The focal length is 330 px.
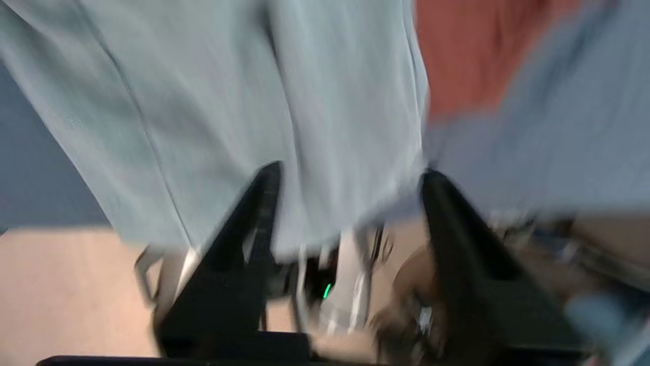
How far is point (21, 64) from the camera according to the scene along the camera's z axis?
18.4 centimetres

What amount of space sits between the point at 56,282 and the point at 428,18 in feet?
4.017

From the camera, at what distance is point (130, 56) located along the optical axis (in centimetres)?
19.5

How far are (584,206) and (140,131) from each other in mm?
559

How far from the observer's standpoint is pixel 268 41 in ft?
0.657

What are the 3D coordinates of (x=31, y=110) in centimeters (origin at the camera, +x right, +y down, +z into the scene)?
(-18.5, -4.7, 20.6)

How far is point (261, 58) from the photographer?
20.2 centimetres

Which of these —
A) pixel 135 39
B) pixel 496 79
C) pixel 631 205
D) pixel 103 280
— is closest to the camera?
pixel 135 39

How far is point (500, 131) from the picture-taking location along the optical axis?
13.22 inches

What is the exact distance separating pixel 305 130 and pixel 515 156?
26.1cm

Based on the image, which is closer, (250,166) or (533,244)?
(250,166)

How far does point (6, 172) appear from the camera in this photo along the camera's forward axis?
227 mm

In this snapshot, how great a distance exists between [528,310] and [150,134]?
220mm

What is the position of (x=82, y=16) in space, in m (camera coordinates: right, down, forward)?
(-0.135, -0.094, 0.182)

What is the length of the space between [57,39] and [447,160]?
31.7 centimetres

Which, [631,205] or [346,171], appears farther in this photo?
[631,205]

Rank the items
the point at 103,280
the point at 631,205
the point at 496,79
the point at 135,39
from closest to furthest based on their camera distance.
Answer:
the point at 135,39 < the point at 496,79 < the point at 631,205 < the point at 103,280

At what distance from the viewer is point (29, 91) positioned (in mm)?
189

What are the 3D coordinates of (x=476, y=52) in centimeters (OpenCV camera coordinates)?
(11.6, -10.4, 25.6)

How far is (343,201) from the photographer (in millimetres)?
286

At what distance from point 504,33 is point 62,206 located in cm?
37.0

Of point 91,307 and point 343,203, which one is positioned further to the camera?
point 91,307

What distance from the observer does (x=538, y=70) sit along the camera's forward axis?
0.310 m
